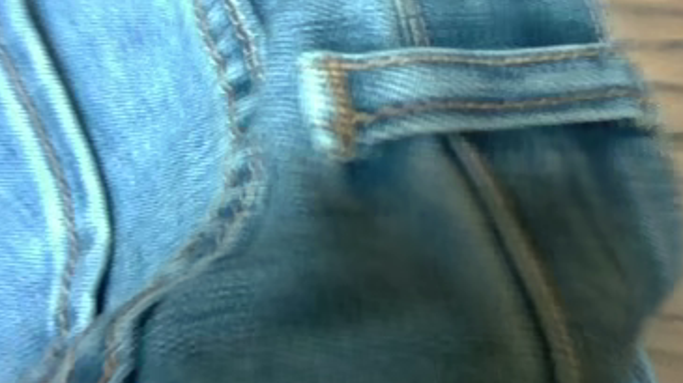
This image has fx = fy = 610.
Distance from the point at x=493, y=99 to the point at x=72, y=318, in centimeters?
around 10.8 cm
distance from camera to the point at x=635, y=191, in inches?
around 4.8 in
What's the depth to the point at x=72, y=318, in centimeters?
around 14.8 cm
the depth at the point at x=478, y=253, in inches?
around 4.9 in
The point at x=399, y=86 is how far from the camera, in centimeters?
around 13.5 cm
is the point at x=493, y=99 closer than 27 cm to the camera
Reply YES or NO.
YES
